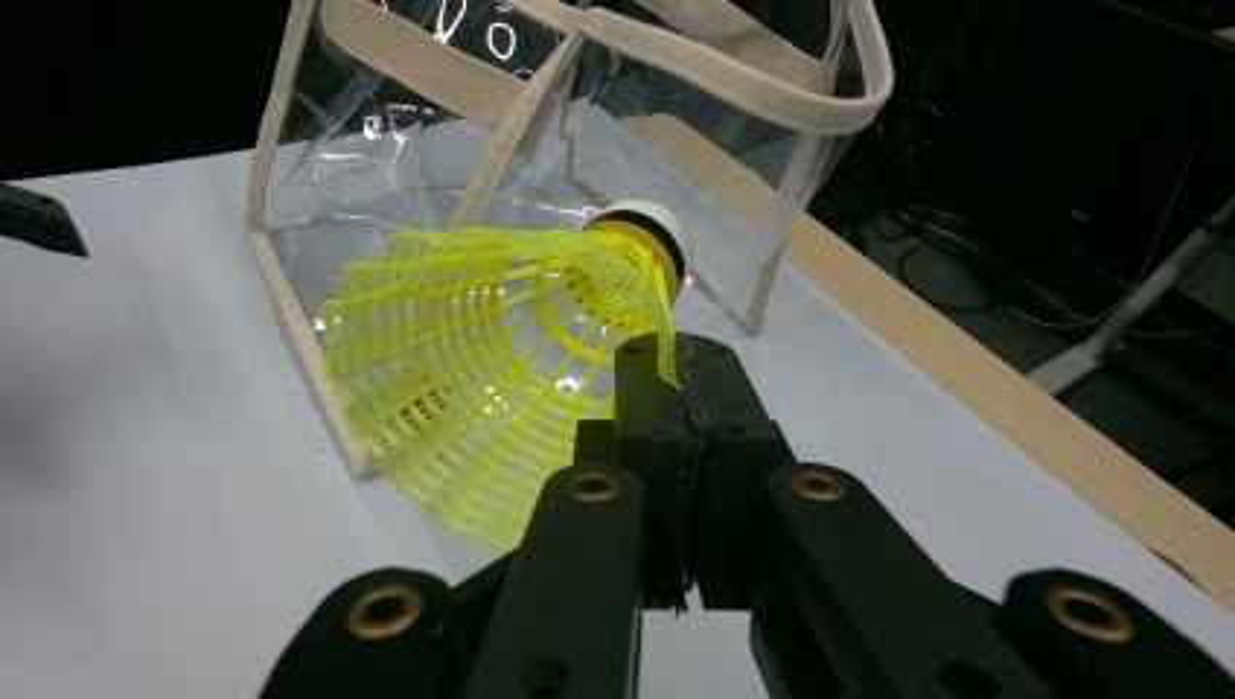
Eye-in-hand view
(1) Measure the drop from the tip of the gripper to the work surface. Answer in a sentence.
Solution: The fingertips are 178 mm off the work surface.
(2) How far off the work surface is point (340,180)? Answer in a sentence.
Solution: Point (340,180) is 23 mm above the work surface.
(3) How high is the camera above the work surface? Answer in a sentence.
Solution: The camera is 260 mm above the work surface.
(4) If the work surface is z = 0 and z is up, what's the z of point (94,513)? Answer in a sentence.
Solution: Point (94,513) is 0 mm above the work surface.
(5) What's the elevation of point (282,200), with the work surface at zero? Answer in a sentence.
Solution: Measured up from the work surface, point (282,200) is at 16 mm.
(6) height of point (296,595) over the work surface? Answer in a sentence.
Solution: Point (296,595) is 0 mm above the work surface.
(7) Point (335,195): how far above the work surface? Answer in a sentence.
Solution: Relative to the work surface, the height of point (335,195) is 17 mm.
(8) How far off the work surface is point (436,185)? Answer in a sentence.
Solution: Measured up from the work surface, point (436,185) is at 21 mm.
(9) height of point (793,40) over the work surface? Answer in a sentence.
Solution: Point (793,40) is 169 mm above the work surface.
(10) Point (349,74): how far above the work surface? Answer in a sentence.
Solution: Relative to the work surface, the height of point (349,74) is 101 mm.
